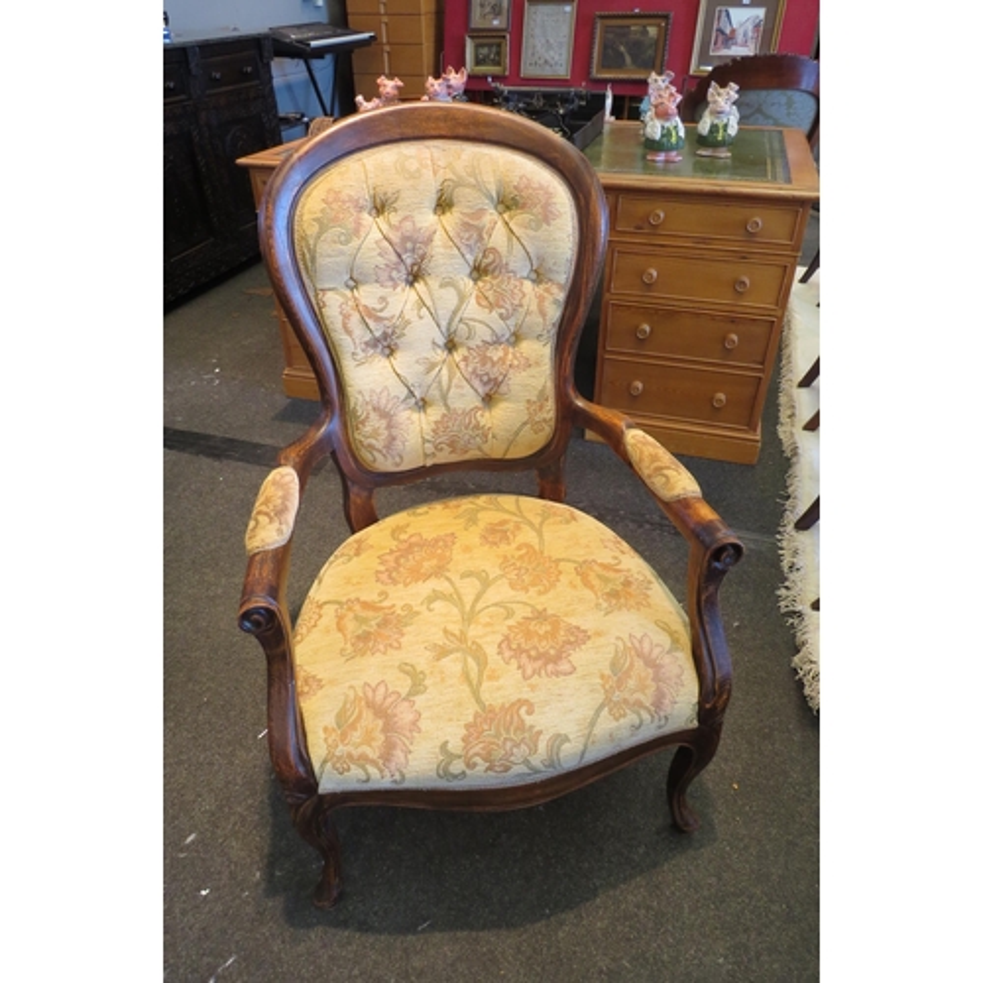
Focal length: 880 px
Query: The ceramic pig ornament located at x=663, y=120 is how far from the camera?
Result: 182 centimeters from the camera.
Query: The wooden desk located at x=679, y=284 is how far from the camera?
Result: 182 centimeters from the camera.
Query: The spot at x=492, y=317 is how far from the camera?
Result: 124 centimeters from the camera.
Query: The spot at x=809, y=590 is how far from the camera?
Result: 162 centimeters from the camera.
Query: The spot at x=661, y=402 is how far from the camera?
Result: 200 centimeters from the camera.
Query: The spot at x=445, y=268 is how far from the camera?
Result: 121 centimeters from the camera.
